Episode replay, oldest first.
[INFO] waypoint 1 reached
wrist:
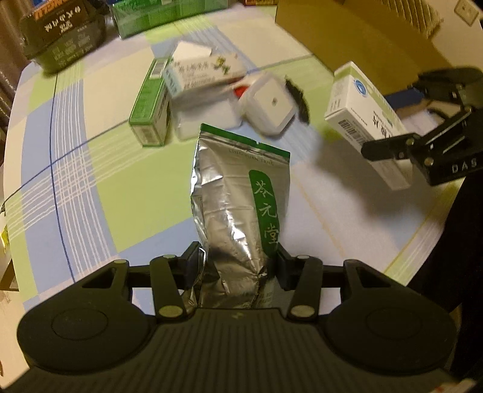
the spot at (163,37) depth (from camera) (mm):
356
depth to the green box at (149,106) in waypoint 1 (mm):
221
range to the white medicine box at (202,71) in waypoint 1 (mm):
244
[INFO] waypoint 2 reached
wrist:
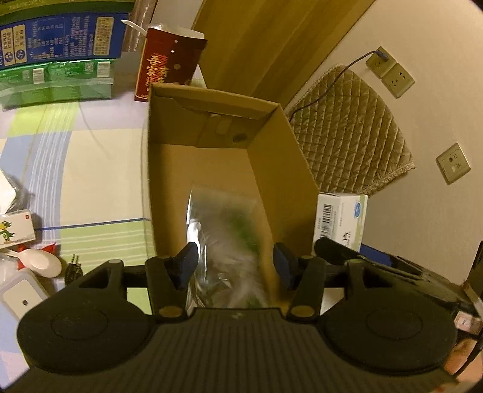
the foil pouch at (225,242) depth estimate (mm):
340
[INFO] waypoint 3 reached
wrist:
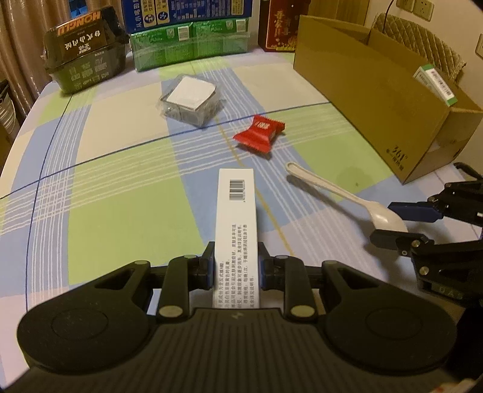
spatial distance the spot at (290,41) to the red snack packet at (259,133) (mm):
377
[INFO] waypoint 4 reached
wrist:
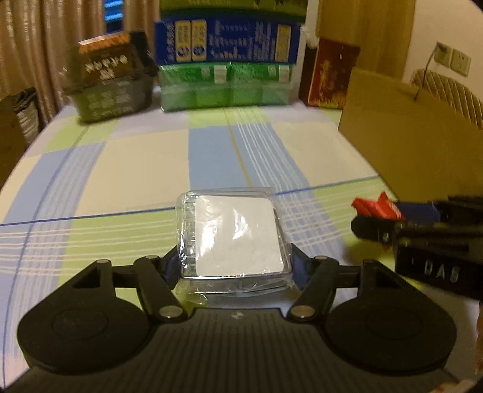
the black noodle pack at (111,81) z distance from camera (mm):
328
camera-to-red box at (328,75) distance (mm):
406
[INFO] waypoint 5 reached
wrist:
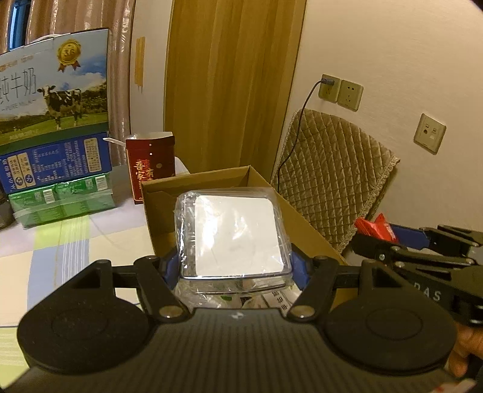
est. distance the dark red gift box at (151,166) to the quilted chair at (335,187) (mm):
546
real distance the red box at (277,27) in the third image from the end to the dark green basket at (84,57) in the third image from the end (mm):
436
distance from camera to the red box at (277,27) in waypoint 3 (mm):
420
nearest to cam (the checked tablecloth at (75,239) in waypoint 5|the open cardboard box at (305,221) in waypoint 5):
open cardboard box
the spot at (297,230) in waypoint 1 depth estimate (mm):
235
